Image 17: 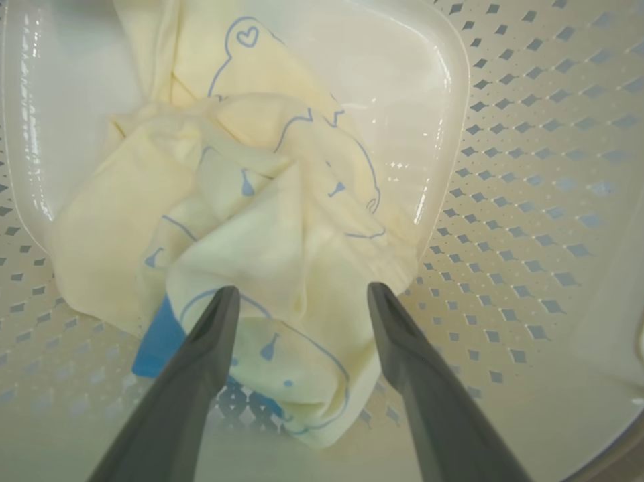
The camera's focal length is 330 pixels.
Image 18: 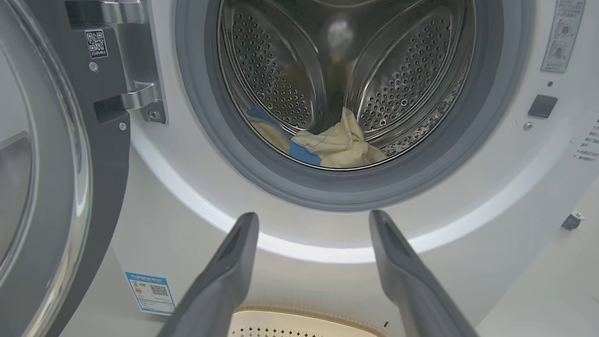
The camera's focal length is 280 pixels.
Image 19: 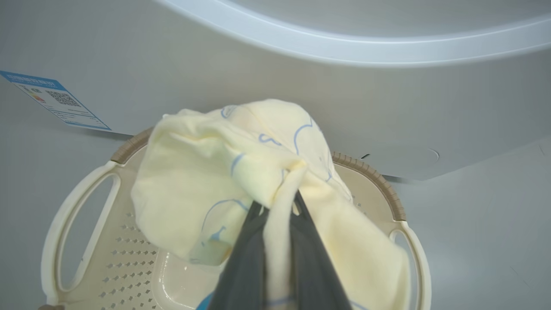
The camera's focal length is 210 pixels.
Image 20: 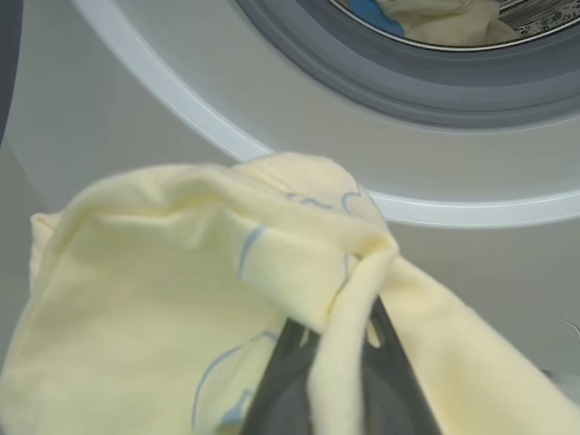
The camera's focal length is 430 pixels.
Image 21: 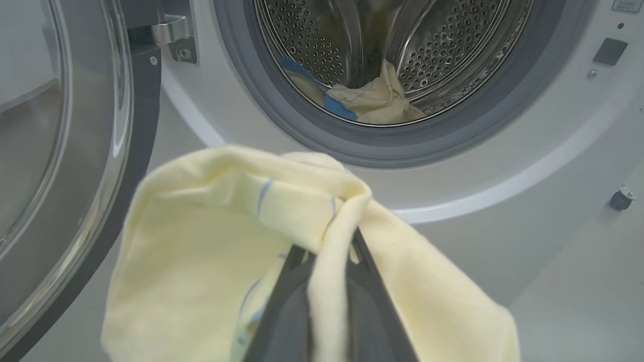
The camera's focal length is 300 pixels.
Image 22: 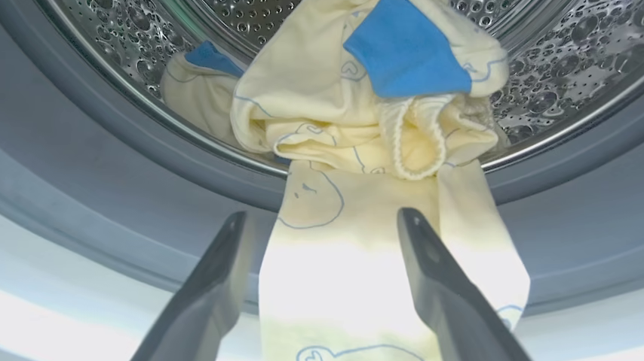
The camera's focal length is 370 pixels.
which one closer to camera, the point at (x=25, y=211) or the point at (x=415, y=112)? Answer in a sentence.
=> The point at (x=25, y=211) is nearer.
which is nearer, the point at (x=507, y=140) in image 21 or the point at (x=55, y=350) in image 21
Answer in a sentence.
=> It's the point at (x=507, y=140) in image 21.
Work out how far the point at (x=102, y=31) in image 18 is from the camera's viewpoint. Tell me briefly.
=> Somewhere near 24.1 centimetres.
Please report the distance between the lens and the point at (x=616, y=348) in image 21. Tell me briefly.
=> 56.6 centimetres or so.
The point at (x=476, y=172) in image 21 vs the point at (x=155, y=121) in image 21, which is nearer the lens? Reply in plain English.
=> The point at (x=155, y=121) in image 21, by the look of it.
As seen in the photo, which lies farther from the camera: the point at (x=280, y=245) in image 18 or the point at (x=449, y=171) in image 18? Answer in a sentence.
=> That would be the point at (x=280, y=245) in image 18.
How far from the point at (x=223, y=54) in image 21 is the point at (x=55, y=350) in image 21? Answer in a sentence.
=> My estimate is 48.3 centimetres.
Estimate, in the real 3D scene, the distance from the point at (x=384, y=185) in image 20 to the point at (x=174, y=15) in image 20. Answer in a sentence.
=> They're about 16.8 centimetres apart.
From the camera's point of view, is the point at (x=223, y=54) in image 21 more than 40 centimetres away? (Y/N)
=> N
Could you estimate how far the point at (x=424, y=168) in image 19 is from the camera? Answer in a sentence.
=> I'd say 32.9 centimetres.
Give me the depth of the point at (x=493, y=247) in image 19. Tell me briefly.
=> Depth: 42.9 centimetres.
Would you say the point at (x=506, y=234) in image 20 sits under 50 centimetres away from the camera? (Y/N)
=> Y
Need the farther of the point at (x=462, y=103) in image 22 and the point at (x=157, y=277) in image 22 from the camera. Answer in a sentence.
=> My answer is the point at (x=462, y=103) in image 22.
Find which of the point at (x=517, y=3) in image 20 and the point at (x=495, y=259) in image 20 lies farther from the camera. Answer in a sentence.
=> The point at (x=517, y=3) in image 20 is further.
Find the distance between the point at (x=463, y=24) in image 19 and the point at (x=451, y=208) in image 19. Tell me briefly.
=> ~44.9 centimetres
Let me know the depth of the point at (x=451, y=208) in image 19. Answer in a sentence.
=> Its depth is about 43.2 centimetres.
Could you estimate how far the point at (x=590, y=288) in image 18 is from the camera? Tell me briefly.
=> Roughly 72.3 centimetres from the viewpoint.
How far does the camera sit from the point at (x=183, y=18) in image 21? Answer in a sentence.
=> It's about 29.1 centimetres away.
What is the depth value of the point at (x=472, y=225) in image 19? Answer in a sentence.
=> The point at (x=472, y=225) in image 19 sits about 43.1 centimetres away.
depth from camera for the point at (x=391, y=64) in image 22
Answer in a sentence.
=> Its depth is about 18.6 centimetres.
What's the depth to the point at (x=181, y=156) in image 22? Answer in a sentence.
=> I'd estimate 19.0 centimetres.
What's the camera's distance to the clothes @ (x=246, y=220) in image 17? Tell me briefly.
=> Depth: 11.2 centimetres.
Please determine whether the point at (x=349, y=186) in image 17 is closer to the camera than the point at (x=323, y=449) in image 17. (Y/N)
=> N
